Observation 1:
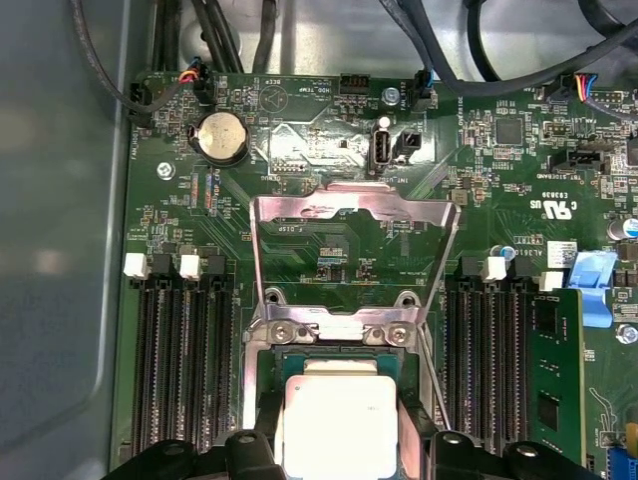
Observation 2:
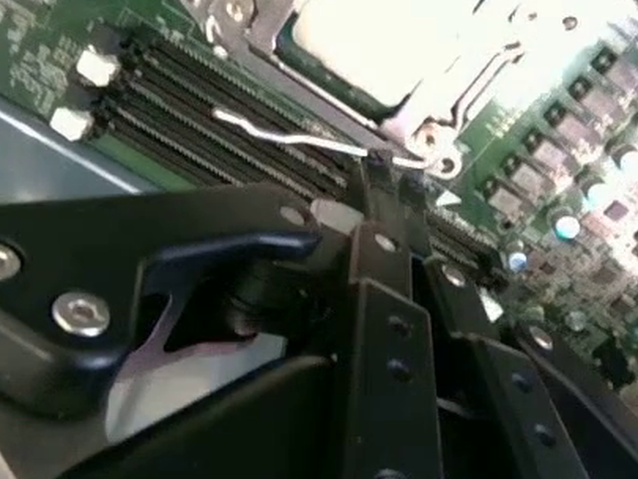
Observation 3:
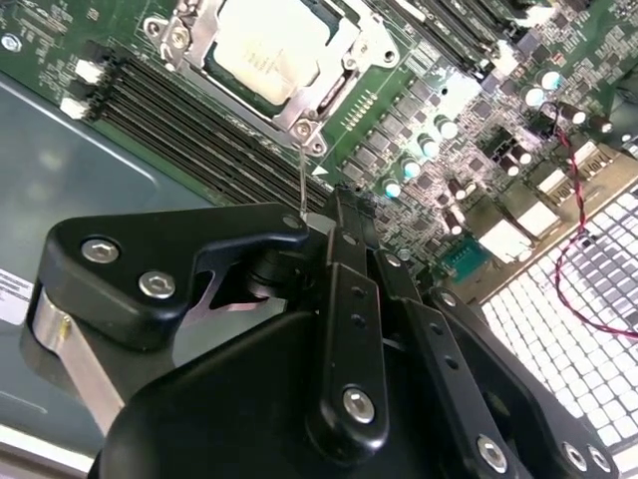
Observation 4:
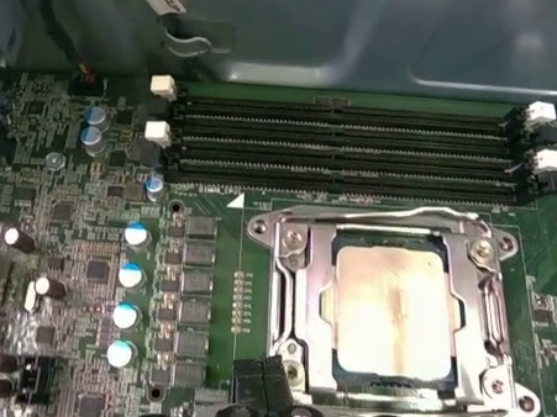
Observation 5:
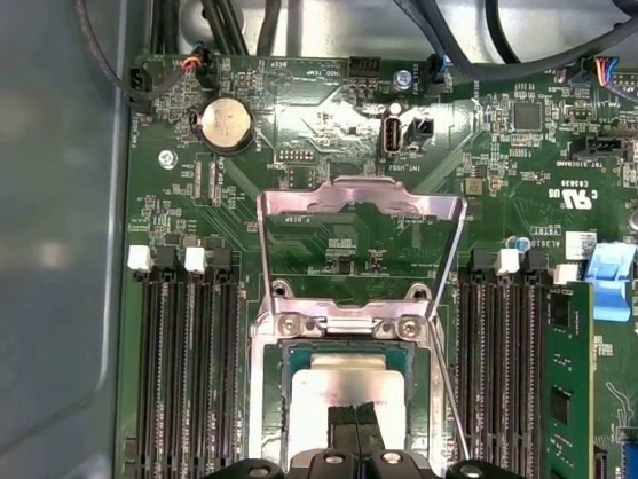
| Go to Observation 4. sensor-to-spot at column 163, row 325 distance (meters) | 0.170 |
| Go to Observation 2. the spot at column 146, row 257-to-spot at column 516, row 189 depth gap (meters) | 0.120 |
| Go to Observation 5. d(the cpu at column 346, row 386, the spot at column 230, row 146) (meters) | 0.102 |
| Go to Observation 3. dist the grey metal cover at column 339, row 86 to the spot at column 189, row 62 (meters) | 0.070 |
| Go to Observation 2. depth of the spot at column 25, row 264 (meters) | 0.076 |
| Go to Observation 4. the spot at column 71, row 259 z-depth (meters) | 0.173 |
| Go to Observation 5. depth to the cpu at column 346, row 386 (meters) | 0.171 |
